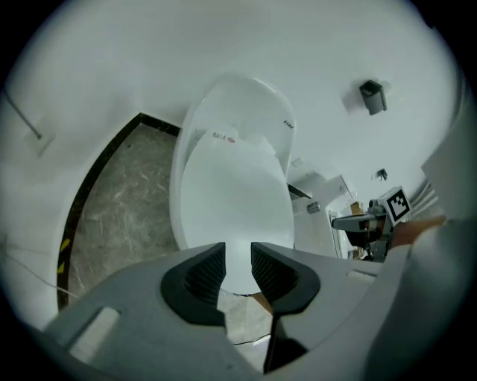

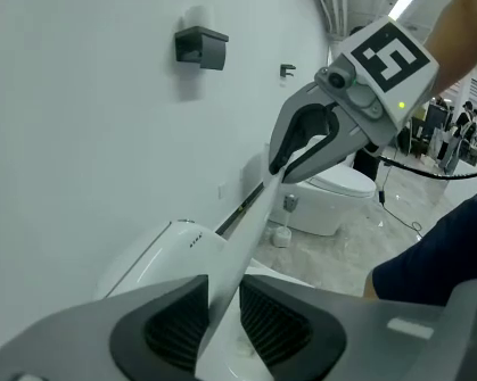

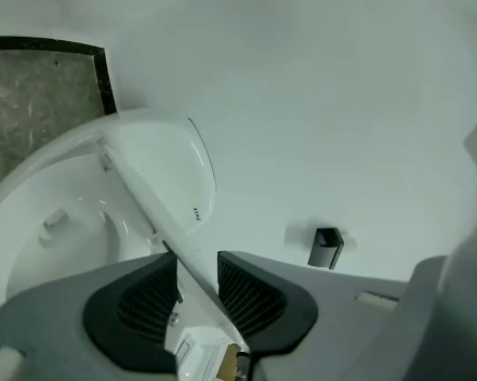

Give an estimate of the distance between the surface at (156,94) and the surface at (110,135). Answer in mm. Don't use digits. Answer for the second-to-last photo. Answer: Two hundred eleven millimetres
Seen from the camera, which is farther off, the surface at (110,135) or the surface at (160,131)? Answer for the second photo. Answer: The surface at (160,131)
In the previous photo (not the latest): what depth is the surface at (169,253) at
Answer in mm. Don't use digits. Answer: Three hundred fifty-six millimetres
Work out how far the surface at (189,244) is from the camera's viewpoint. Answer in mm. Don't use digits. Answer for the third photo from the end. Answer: One hundred eighty-one millimetres
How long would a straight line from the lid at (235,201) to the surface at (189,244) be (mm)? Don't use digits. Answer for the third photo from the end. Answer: One hundred thirty-six millimetres
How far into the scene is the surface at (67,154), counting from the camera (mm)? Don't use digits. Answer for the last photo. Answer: One hundred eighty-eight millimetres
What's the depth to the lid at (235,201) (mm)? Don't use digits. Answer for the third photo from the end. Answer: Two hundred sixty-seven millimetres
